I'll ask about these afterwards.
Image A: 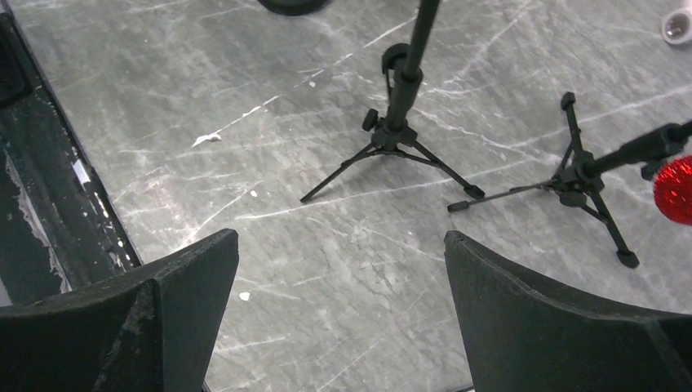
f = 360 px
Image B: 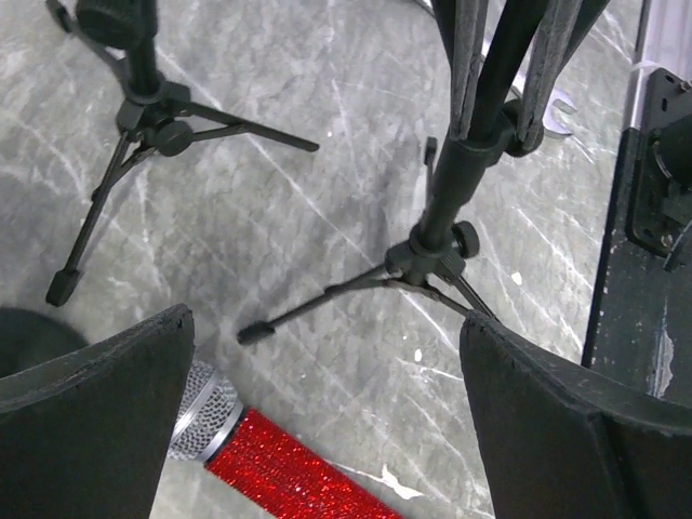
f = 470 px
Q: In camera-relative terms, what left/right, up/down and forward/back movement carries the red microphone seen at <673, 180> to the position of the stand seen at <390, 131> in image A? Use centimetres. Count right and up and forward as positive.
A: (-13.7, 5.0, 13.5)
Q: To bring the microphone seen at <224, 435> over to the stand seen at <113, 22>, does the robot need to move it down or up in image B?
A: up
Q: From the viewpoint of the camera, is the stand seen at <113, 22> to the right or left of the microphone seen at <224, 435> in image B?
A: left
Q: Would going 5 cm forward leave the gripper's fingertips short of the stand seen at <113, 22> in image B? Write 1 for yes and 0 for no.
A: 1
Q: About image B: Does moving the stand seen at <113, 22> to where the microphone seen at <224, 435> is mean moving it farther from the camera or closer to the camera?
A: farther
